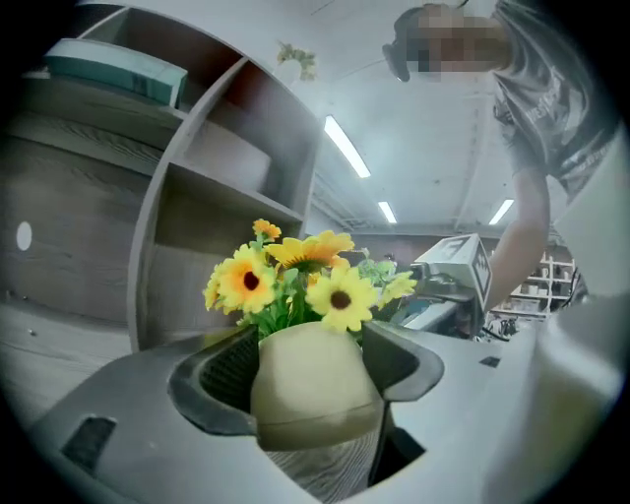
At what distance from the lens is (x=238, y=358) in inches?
2.84

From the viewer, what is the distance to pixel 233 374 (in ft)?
0.214
